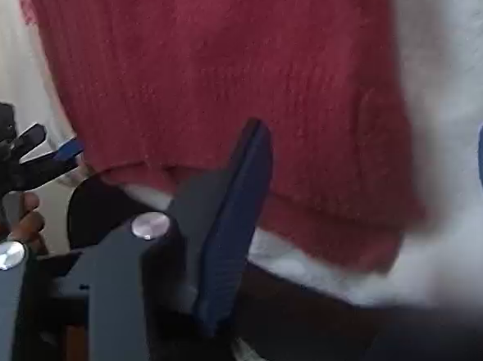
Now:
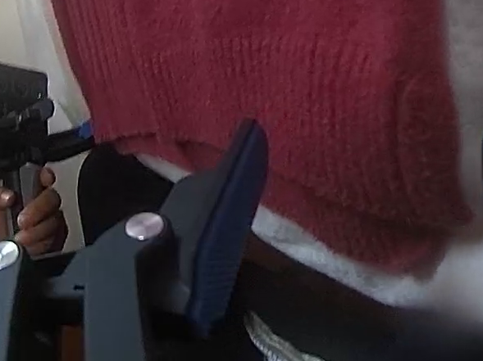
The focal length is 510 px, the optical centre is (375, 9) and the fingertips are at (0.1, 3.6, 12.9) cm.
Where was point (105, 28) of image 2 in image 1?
[95, 63]
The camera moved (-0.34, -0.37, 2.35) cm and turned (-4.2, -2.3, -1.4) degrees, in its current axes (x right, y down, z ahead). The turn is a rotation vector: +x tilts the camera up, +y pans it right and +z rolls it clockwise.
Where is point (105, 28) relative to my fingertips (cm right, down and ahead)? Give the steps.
Match in image 1: (95, 63)
Lens distortion: too large to triangulate
Depth by eye ≈ 29.8 cm
Right of the camera ≈ -17.6 cm
Down from the camera ≈ 1.2 cm
From the fingertips = (right, down, depth) - fingertips = (-17.6, 1.2, 29.8) - (0.1, 3.6, 12.9) = (-17.7, -2.4, 16.9) cm
Between the fingers? no
